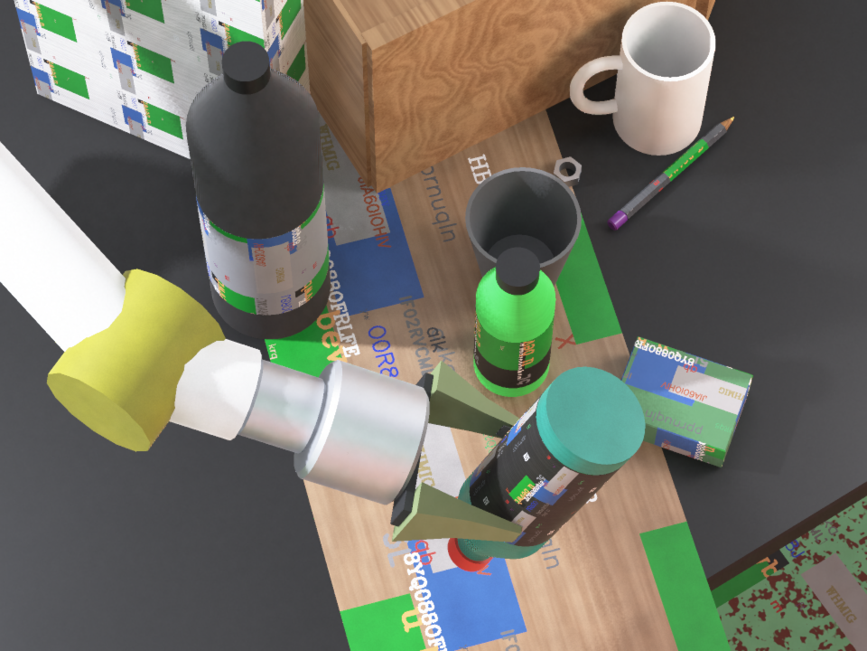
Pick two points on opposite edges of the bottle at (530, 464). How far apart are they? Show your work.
Actual span ≈ 6.4 cm
Edge pixels: (503, 438), (577, 510)
Span in the image = sqrt((577 - 503)^2 + (510 - 438)^2) = 103 px
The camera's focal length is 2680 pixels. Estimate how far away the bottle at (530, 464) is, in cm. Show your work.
Depth = focal length * actual span / span in the image = 2680 * 6.4 / 103 = 166.5 cm
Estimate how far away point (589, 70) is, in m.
1.950
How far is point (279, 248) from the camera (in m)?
1.827
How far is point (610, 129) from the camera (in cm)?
202.9
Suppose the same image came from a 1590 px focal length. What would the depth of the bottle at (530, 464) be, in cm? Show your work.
Depth = focal length * actual span / span in the image = 1590 * 6.4 / 103 = 98.8 cm
